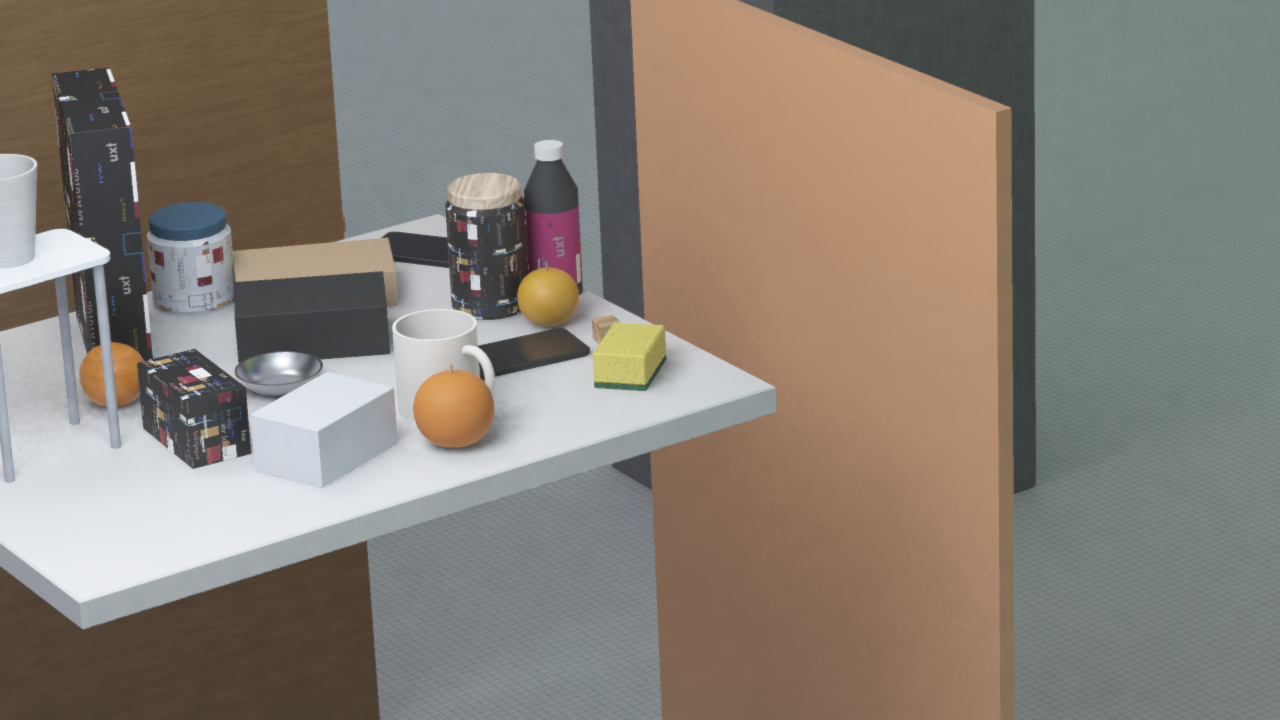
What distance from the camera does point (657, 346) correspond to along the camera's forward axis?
161.31 inches

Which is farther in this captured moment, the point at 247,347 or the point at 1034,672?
the point at 1034,672

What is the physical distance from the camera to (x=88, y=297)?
161.48 inches

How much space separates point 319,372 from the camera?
408.8cm

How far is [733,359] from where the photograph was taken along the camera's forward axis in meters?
4.648

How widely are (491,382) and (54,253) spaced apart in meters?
0.445

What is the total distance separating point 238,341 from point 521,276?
1.024 ft

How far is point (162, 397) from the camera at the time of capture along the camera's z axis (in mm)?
3959

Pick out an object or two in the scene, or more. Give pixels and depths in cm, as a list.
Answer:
- box [313,316]: 415.8 cm
- bottle [553,214]: 426.2 cm

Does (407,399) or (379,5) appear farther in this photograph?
(379,5)

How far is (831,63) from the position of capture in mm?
4333

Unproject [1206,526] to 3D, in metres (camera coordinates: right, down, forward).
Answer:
(0.773, 0.227, 5.502)

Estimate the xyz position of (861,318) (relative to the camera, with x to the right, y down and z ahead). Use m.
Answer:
(0.242, -0.045, 4.407)

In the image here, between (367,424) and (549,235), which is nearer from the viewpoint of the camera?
(367,424)

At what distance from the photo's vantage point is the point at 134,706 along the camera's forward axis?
15.844 feet

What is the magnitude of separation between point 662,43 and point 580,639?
0.984m

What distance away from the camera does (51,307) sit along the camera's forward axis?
4.599 metres

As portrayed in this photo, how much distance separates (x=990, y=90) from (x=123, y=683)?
1.429 m
